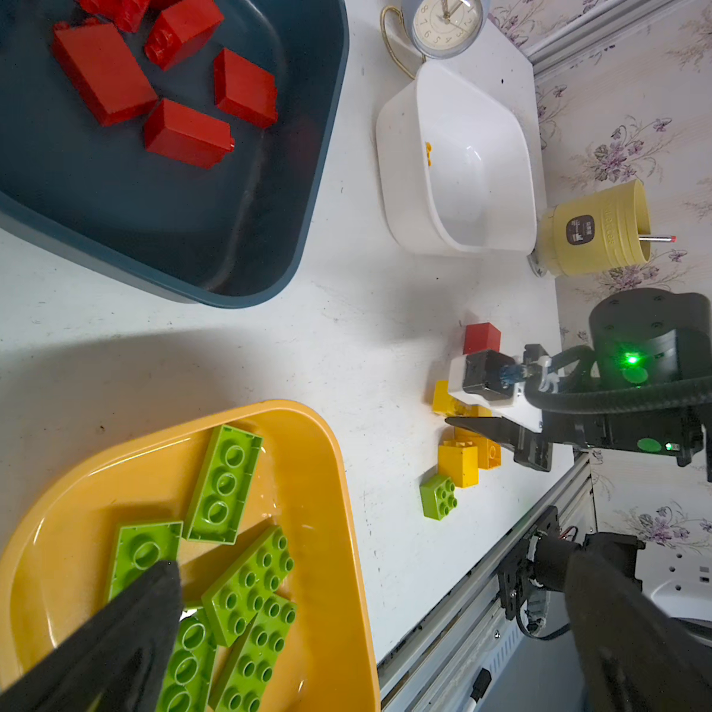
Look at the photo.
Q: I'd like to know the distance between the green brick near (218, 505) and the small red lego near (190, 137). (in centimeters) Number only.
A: 20.7
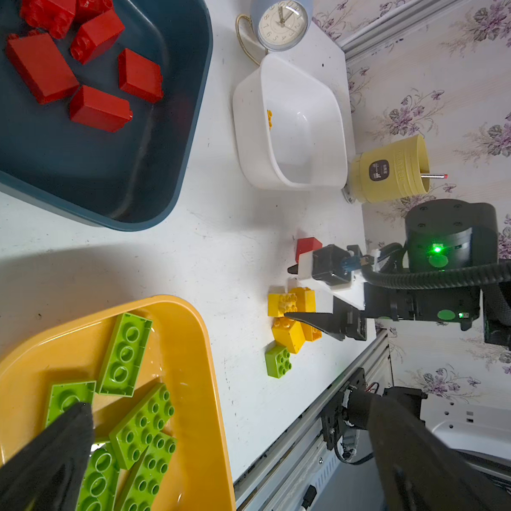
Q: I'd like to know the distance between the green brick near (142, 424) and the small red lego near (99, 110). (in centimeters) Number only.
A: 25.3
